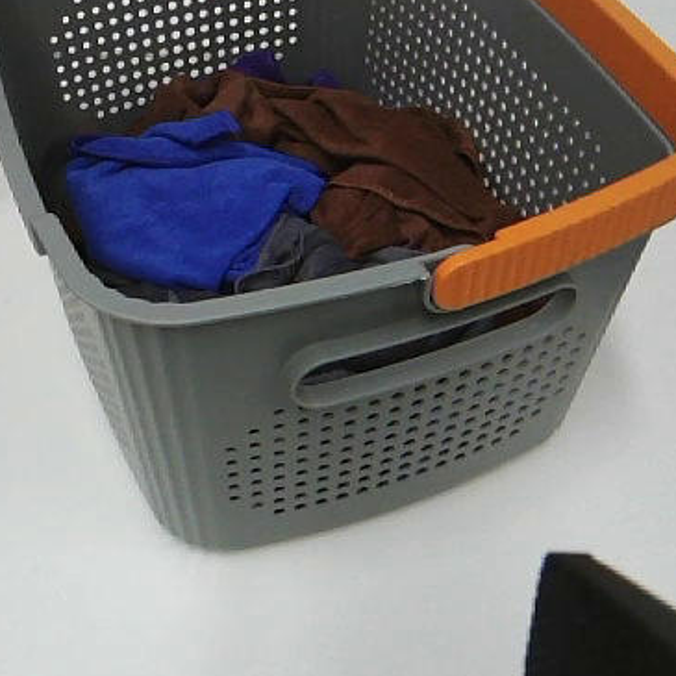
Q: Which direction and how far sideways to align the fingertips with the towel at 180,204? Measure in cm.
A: 1.1 centimeters to the left
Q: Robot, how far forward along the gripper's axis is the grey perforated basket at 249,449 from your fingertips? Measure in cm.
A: 24.3 centimeters
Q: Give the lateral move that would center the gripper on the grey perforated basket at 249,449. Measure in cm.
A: 1.9 centimeters to the right
